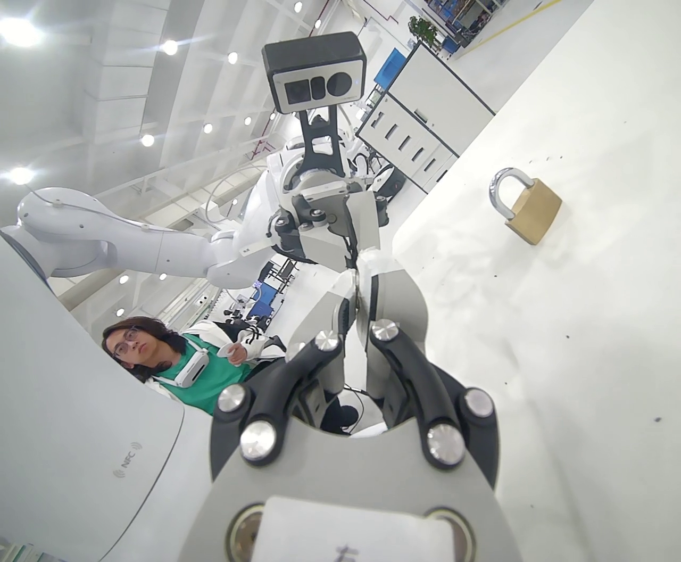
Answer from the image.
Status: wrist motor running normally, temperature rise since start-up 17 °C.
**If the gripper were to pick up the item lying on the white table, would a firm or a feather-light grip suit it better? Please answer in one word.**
Firm

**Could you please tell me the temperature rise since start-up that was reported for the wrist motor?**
The reported temperature rise is 17 °C.

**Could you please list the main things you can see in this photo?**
Padlock, robot arms, grippers, person, cabinet, plant, table

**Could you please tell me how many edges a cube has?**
A cube has 12 edges.

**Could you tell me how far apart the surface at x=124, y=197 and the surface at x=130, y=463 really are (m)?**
Roughly 5.20 meters.

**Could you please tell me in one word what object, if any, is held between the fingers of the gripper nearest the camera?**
Nothing

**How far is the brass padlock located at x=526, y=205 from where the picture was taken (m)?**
Roughly 0.20 meters.

